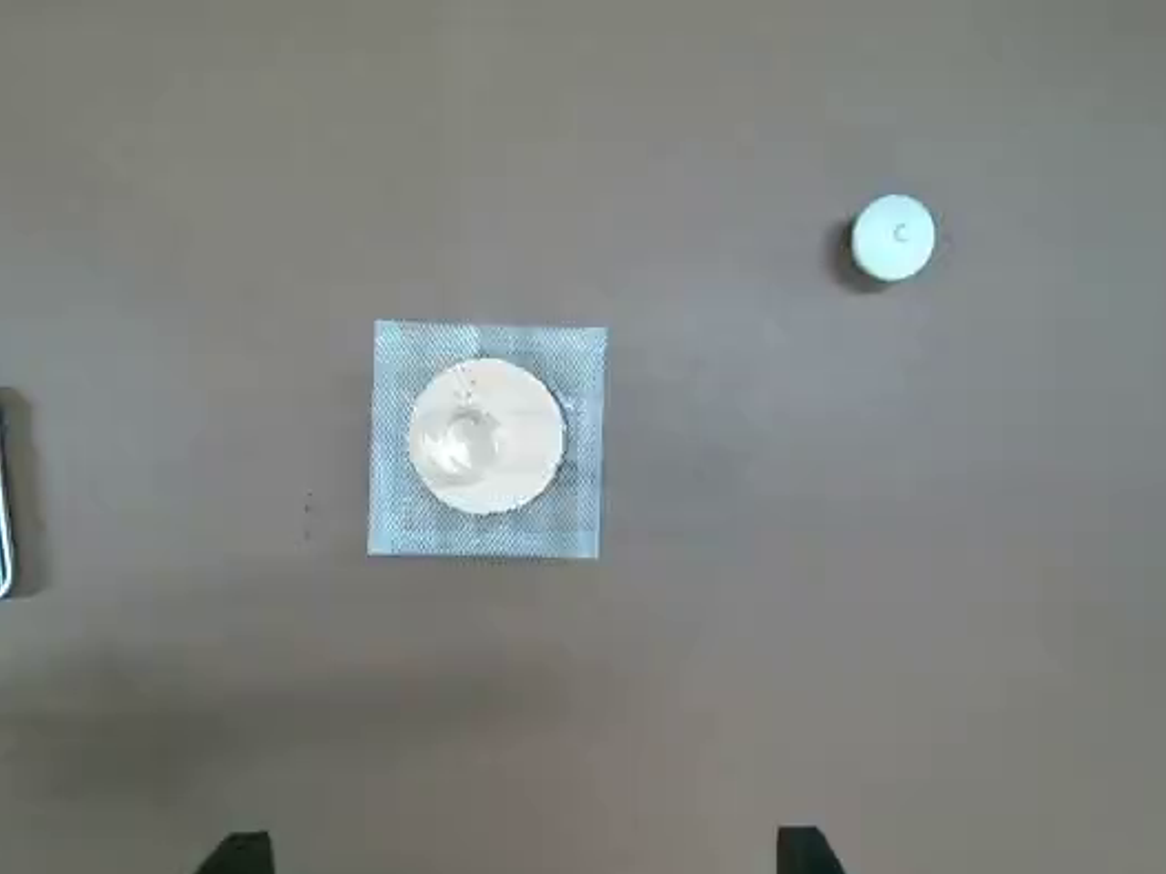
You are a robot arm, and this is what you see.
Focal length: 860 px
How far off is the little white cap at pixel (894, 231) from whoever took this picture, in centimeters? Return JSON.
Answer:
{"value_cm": 53.8}
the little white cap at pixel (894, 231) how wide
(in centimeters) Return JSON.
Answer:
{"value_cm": 5.1}
